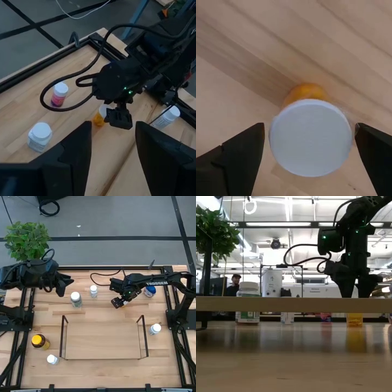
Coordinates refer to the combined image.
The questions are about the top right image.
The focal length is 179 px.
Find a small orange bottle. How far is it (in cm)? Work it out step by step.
Pixel: (309, 132)
Edges: (276, 160), (339, 109)
Apparent span = √((339 − 276)² + (160 − 109)²) = 81 px
True span ≈ 4.6 cm
Distance = focal length × true span ÷ apparent span = 179 × 4.6 ÷ 81 = 10.2 cm
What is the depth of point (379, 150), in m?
0.082
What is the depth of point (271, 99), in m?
0.163
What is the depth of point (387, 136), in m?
0.085
